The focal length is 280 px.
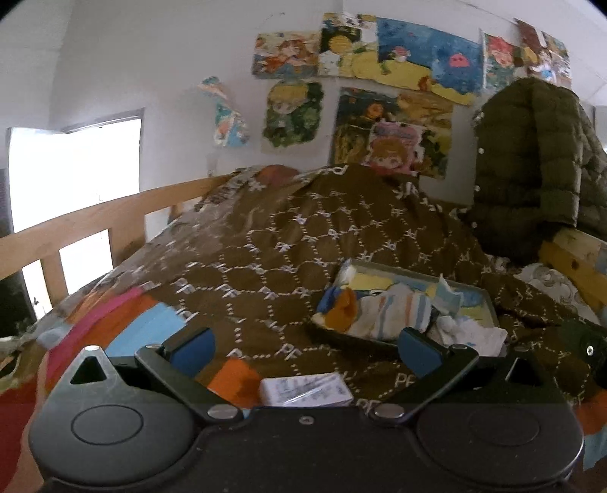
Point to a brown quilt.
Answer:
[288,243]

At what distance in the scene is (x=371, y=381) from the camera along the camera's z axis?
38.8 cm

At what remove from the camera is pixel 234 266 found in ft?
1.75

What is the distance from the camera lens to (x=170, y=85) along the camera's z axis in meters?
1.19

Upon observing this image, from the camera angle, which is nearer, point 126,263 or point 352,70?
point 126,263

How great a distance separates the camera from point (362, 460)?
0.144 ft

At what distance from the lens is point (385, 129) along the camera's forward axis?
112.1 cm

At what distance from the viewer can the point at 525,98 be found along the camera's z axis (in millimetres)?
614

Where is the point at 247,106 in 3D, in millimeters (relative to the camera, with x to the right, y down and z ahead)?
(-285, -737, 1187)

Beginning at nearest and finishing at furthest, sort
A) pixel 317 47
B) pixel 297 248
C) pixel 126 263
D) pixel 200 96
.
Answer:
1. pixel 126 263
2. pixel 297 248
3. pixel 317 47
4. pixel 200 96

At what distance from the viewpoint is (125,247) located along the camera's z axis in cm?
55.5

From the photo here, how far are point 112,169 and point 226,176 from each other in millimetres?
991

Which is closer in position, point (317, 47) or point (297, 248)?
point (297, 248)

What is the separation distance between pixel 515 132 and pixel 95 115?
7.446 ft

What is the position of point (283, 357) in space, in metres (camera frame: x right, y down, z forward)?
(-0.036, 0.144, 0.411)

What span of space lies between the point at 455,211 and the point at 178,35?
1690 mm

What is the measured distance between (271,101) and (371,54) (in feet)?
1.71

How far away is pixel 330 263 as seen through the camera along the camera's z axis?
655 millimetres
